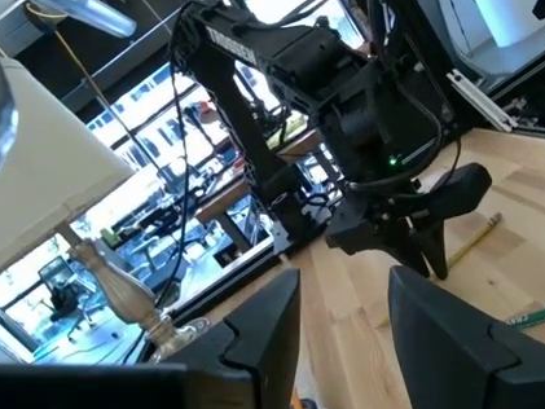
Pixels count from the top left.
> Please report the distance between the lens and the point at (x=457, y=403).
65 mm
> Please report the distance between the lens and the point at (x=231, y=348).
65 mm
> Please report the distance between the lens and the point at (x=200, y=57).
575 mm
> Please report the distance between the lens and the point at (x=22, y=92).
569 mm
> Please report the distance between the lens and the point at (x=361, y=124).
347 mm
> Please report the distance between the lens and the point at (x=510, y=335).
64 mm
